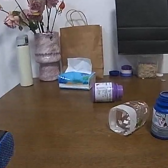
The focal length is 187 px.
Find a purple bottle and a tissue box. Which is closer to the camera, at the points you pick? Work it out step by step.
Purple bottle: at (107, 92), depth ≈ 58.5 cm
Tissue box: at (76, 79), depth ≈ 73.9 cm
Depths: 58.5 < 73.9
Answer: purple bottle
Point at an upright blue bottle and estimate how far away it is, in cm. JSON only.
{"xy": [166, 117], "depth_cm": 36.2}
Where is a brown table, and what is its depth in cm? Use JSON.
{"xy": [45, 127], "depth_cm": 45.9}
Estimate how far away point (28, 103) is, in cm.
61.8
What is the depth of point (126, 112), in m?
0.39
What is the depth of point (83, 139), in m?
0.40
